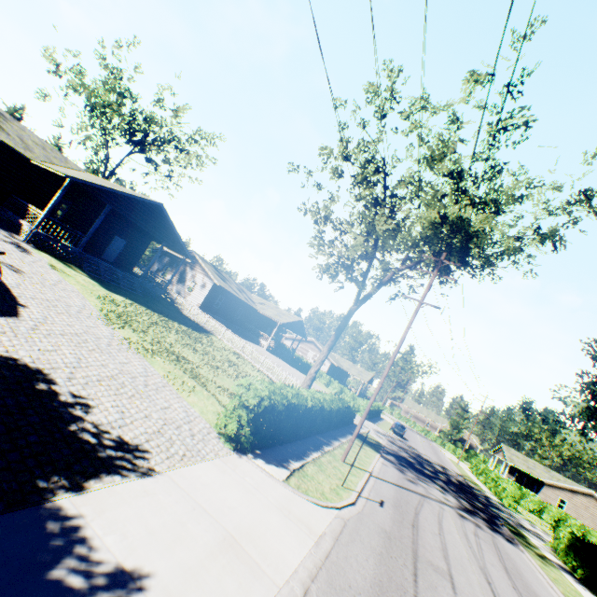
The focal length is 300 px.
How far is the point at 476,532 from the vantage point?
1562 cm

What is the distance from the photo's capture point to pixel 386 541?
9.10 metres

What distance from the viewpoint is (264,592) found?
494cm

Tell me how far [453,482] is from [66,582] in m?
32.6

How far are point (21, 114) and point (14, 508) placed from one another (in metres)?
55.8

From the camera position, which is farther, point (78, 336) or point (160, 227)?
point (160, 227)

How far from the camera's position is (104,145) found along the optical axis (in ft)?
134

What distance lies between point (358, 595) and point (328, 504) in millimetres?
3119

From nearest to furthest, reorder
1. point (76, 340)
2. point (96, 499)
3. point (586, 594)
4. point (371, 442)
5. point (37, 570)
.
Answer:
point (37, 570)
point (96, 499)
point (76, 340)
point (586, 594)
point (371, 442)

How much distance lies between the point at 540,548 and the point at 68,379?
96.4ft

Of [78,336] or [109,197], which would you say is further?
[109,197]

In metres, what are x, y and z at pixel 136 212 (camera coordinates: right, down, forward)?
(-11.35, -6.05, 20.94)

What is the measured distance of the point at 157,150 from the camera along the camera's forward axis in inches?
1570

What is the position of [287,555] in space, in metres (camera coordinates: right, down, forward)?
(-0.22, 5.25, 6.10)

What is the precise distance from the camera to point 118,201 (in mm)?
19641

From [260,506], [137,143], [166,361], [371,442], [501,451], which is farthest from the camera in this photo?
[501,451]

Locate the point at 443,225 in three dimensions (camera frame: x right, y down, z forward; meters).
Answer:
(9.68, -4.89, 19.92)

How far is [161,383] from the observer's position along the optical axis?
35.0 feet

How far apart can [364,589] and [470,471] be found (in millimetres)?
55377

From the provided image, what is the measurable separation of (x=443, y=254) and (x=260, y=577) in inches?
613

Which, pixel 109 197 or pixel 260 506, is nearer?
pixel 260 506

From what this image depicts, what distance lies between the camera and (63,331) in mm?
9727

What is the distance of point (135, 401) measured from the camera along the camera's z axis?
8.52 m
